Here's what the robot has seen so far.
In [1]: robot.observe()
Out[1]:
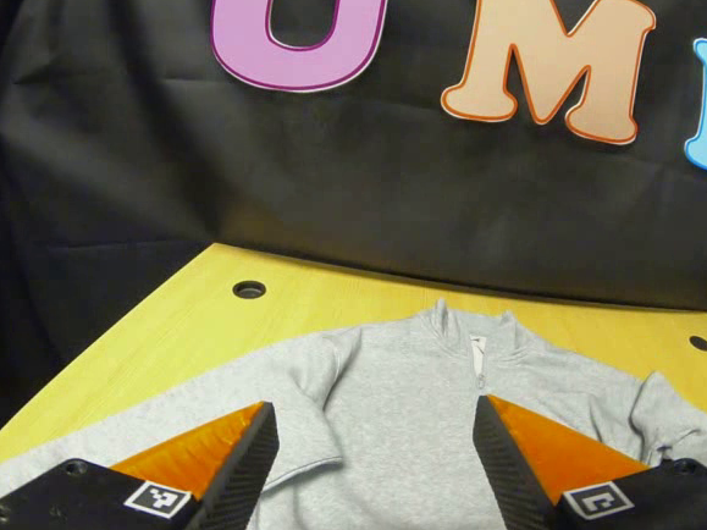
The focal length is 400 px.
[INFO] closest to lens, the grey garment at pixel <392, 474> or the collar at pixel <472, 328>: The grey garment.
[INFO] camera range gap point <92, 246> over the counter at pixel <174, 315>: 0.117 m.
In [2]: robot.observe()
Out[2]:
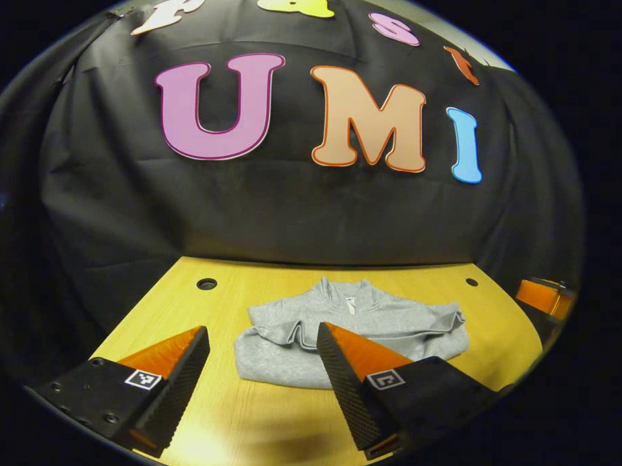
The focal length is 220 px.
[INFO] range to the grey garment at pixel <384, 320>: 0.402 m.
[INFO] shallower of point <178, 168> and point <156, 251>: Point <178, 168>.
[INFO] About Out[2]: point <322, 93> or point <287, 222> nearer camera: Point <322, 93>.
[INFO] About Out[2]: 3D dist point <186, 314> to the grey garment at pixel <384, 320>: 0.413 m.
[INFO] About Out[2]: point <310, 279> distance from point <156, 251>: 0.479 m.
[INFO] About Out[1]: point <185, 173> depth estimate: 0.642 m.
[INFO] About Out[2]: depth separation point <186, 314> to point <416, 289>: 0.171 m.
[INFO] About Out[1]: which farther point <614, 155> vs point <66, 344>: Point <66, 344>.
